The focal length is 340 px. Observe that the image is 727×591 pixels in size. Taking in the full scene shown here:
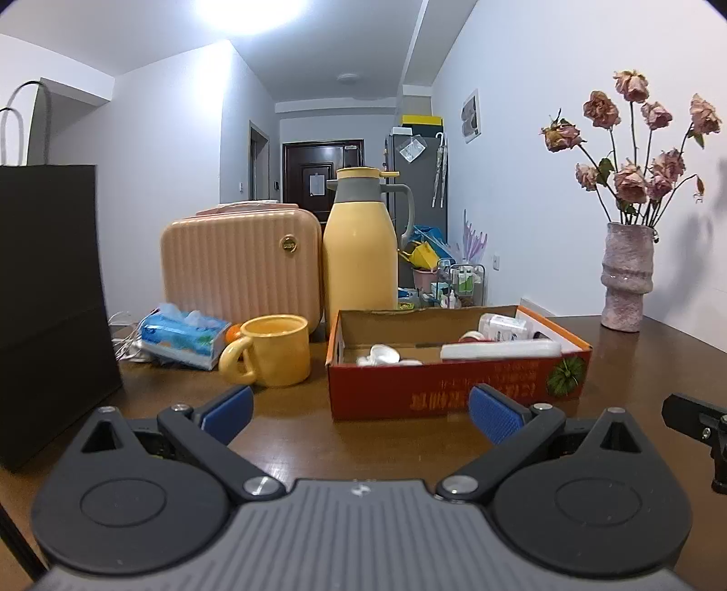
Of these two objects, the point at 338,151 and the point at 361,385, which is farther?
the point at 338,151

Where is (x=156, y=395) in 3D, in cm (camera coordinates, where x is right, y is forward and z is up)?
(-28.7, 39.8, -12.8)

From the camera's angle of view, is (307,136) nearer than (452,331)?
No

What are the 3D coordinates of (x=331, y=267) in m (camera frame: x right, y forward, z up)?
(-0.055, 0.593, 0.064)

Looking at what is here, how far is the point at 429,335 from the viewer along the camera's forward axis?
576 mm

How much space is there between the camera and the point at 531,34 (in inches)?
42.30

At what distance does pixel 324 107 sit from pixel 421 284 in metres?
3.034

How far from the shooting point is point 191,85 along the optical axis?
228.5 centimetres

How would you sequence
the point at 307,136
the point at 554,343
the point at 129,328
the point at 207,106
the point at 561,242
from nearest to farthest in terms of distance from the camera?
the point at 554,343, the point at 129,328, the point at 561,242, the point at 207,106, the point at 307,136

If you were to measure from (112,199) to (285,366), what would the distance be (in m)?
3.258

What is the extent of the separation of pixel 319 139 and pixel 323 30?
218.0 cm

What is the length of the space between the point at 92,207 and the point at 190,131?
2.703 metres

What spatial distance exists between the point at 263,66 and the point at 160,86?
3.831ft

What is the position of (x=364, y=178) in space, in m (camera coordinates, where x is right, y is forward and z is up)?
(0.003, 0.568, 0.219)

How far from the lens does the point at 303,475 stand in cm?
27.4

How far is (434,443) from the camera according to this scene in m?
0.318

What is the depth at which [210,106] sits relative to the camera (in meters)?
2.351

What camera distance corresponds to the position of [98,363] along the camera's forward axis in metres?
0.360

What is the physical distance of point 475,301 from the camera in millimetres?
2195

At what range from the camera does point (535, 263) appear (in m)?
1.463

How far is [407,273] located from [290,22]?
8.454 ft

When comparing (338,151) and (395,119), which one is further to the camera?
(338,151)

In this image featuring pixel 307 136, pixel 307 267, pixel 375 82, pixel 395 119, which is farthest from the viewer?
pixel 307 136
